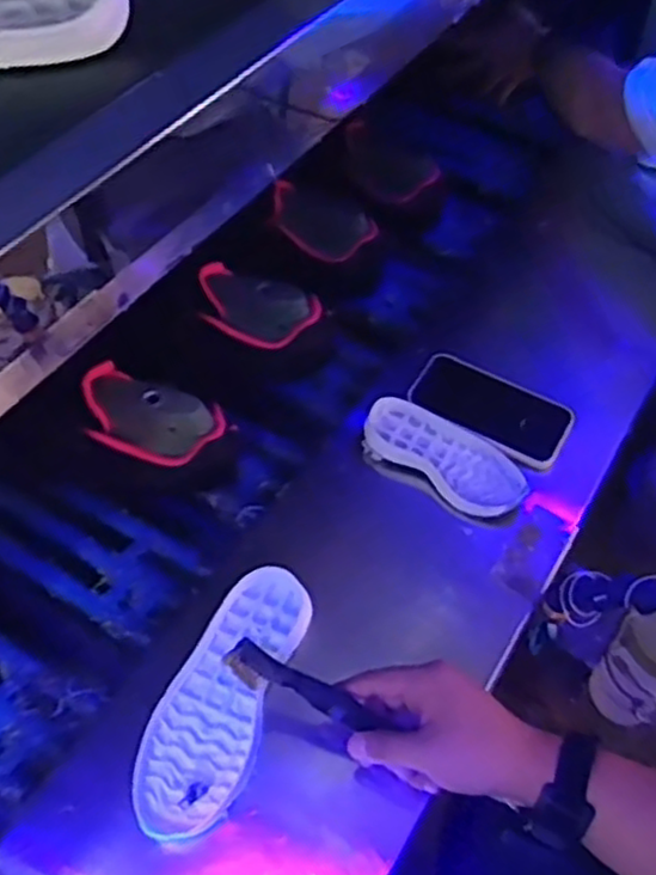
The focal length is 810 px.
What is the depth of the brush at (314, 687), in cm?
56.4
